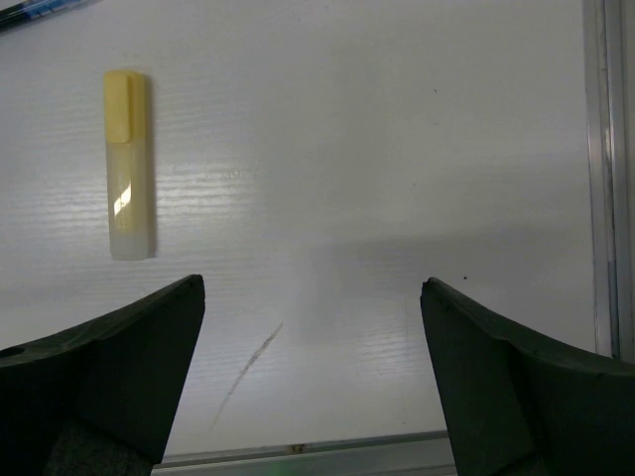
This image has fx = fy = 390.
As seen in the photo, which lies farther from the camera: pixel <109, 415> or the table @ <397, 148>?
table @ <397, 148>
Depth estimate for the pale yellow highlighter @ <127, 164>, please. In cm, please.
24.0
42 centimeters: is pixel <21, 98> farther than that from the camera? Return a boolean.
false
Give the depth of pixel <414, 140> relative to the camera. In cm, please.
24.9
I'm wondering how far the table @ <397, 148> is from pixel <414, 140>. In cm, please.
1.2
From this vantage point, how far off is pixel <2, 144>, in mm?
251
